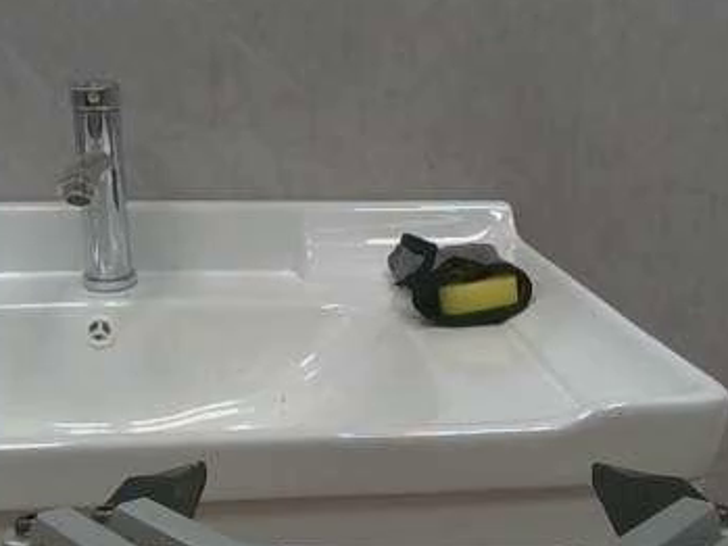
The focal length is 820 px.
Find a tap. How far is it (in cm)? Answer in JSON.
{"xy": [90, 182], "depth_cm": 65.2}
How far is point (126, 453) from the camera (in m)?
0.402
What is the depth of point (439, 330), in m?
0.674
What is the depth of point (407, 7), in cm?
80.6
